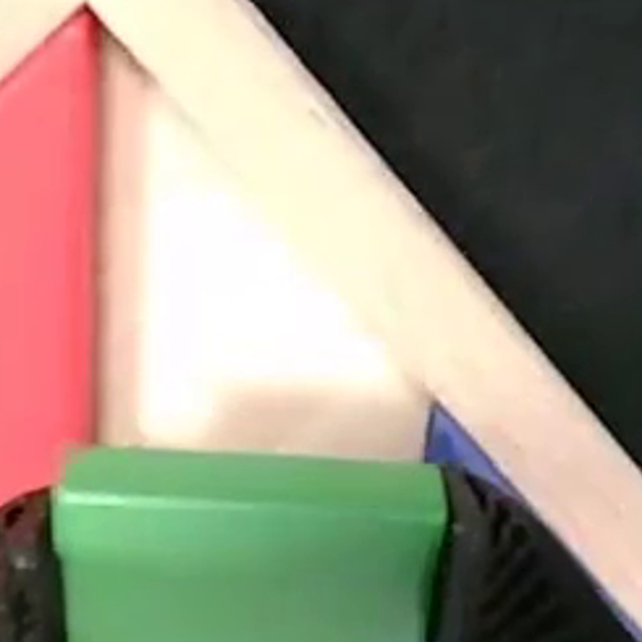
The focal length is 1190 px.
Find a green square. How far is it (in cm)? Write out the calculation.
Pixel: (247, 590)
Edge pixels: (65, 604), (424, 619)
Apparent size = √((424 − 65)² + (619 − 604)²) = 359 px
Actual size ≈ 3.7 cm
Depth = focal length × actual size / apparent size = 1190 × 3.7 / 359 = 12.3 cm
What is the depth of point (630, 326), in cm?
13.1
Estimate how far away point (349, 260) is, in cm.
12.4
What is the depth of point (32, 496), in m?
0.123
